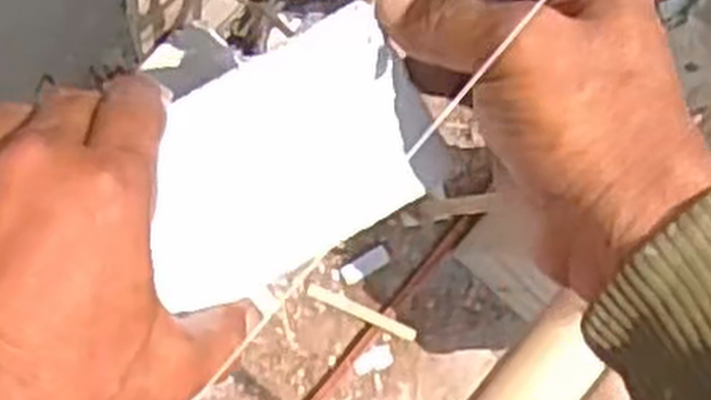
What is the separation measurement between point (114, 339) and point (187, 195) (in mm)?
82

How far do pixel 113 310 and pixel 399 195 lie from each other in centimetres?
12.5

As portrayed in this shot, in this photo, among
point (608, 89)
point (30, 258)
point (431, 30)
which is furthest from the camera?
point (431, 30)

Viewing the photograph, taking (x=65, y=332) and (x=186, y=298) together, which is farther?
(x=186, y=298)

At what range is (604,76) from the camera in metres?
0.342

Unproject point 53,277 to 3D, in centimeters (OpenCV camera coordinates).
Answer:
(-8.5, 2.2, 30.5)

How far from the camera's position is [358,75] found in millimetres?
399

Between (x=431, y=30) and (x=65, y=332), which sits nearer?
(x=65, y=332)

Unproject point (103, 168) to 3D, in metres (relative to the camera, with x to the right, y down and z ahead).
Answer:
(-0.074, -0.009, 0.316)

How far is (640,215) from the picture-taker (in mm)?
333

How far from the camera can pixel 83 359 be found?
0.308m

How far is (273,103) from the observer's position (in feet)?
1.294

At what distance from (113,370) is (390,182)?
0.425 feet

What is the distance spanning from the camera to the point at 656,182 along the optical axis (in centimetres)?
33.3

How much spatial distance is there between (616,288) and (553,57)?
0.073 meters

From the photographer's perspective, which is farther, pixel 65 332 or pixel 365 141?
pixel 365 141

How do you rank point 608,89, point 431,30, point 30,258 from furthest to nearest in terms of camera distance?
point 431,30
point 608,89
point 30,258

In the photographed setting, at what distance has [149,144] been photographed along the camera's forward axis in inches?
13.46

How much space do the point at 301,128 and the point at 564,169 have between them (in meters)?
0.101

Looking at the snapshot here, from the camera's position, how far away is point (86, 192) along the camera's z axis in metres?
0.310

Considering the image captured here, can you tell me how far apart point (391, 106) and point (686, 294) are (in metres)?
0.127

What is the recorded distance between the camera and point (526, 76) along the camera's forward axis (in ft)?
1.131

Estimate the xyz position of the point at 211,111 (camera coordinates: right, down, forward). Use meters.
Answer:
(-0.052, -0.032, 0.389)
